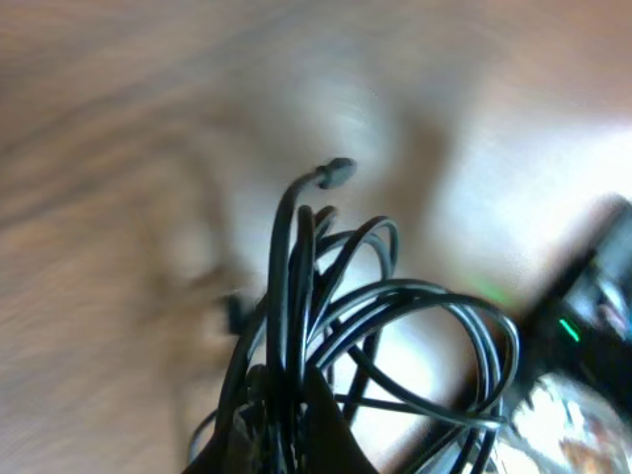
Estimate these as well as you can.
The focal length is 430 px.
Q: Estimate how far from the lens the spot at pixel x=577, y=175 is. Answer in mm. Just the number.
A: 419
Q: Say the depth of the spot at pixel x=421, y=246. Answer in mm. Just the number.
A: 288
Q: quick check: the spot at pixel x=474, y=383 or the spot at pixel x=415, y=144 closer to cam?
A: spot at pixel x=415, y=144
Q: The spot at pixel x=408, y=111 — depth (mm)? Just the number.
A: 242
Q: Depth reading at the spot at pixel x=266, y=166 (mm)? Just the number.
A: 193
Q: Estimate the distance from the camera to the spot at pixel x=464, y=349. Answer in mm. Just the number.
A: 372
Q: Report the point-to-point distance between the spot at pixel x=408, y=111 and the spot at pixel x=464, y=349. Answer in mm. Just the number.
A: 224
